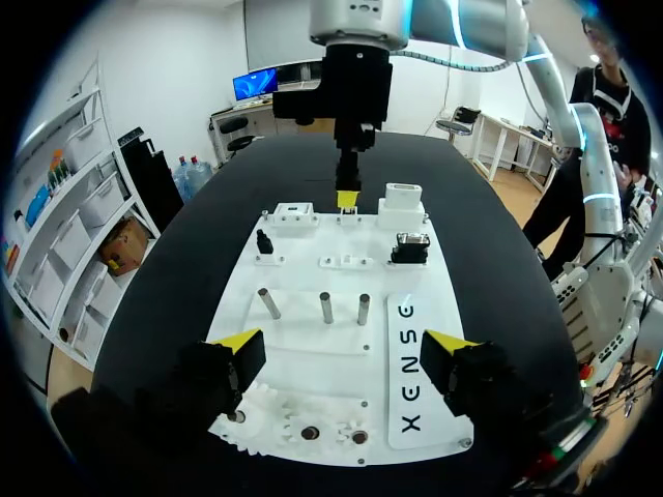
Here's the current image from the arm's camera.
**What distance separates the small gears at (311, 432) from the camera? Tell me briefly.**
It's about 0.097 m away.

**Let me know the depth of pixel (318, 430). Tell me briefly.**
That's 0.104 m.

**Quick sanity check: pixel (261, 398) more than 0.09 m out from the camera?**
Yes

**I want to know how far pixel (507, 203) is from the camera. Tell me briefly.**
It's roughly 1.649 m from the lens.

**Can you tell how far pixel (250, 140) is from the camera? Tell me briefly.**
Pixel (250, 140) sits about 1.715 m away.

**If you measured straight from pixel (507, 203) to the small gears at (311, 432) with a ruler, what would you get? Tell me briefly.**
~2.333 m

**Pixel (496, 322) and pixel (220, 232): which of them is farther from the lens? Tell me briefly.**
Pixel (220, 232) sits farther back.

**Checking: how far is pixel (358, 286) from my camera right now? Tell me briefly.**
It's roughly 0.223 m from the lens.

